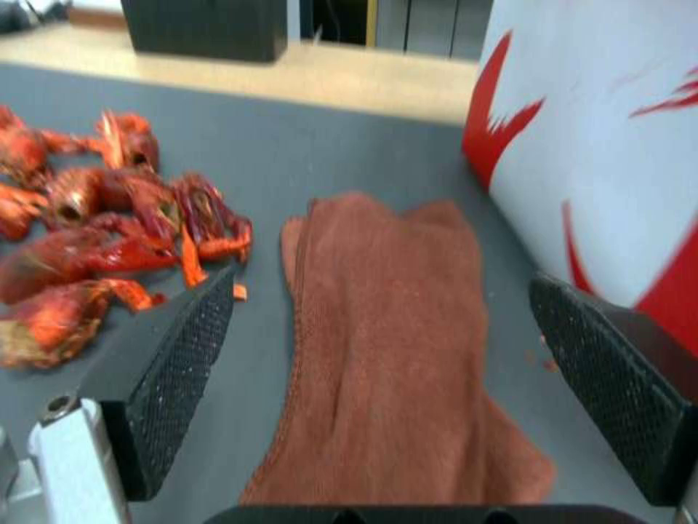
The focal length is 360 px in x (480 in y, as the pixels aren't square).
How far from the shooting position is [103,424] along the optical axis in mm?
69

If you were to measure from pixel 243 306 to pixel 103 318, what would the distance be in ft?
0.28

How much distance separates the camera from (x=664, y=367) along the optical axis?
7.4cm

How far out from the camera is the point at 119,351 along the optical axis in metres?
0.08

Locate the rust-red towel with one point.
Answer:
(393, 343)

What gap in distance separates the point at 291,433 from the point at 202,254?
0.14 meters

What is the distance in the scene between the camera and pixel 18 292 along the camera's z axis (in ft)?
0.74

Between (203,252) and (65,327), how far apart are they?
88 mm

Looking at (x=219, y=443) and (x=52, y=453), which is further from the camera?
(x=219, y=443)

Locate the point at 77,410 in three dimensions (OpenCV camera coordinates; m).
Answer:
(-0.050, 0.021, 0.066)

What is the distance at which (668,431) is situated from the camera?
0.230 feet

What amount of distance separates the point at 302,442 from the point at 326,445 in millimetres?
12

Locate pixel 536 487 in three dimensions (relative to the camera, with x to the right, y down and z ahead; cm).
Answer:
(9.4, 8.3, 17.2)

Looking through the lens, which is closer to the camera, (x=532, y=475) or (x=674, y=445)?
(x=674, y=445)

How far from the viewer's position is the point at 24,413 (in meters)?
0.19

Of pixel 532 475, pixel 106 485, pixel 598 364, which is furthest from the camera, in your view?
pixel 532 475

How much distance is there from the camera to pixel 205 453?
0.18 meters

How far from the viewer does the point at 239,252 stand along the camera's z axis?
0.904 feet
